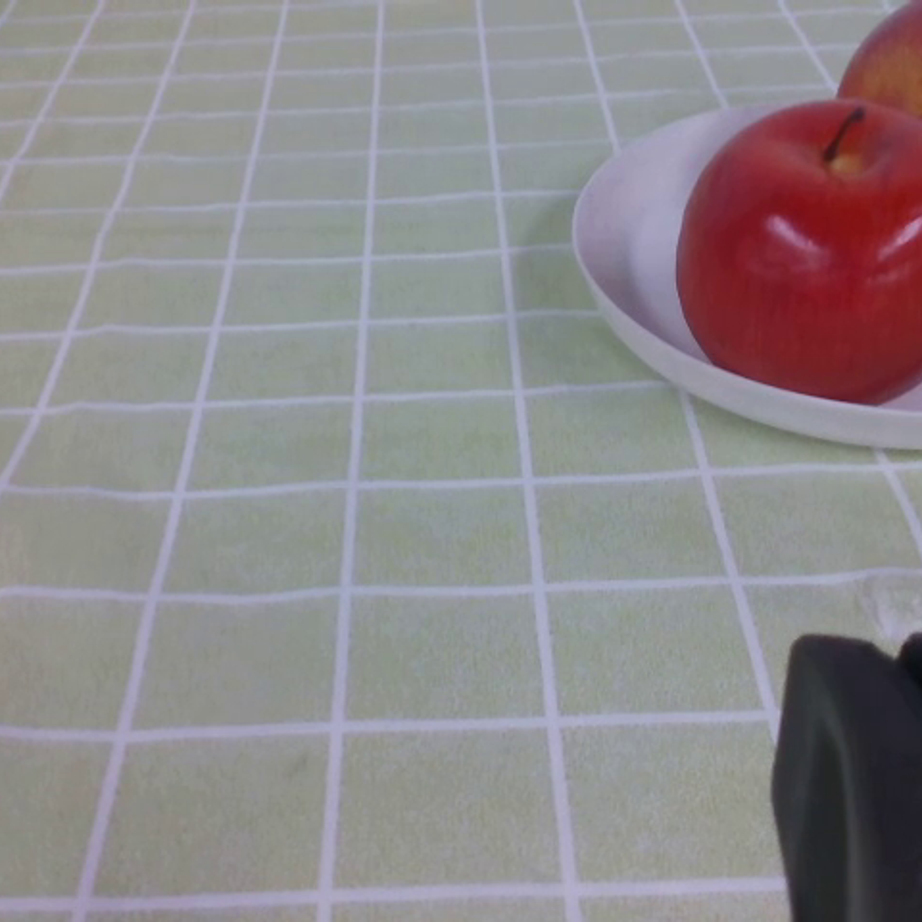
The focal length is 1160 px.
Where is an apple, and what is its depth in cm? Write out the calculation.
Location: (838, 231)
Edges: (801, 393), (873, 104)
Size in the image = sqrt((873 - 801)**2 + (393 - 104)**2) = 298 px
Real size ~ 7.7 cm
Depth = focal length * real size / size in the image = 1160 * 7.7 / 298 = 30.0 cm
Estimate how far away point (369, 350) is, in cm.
36.7
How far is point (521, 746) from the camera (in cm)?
25.5
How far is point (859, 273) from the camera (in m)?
0.28
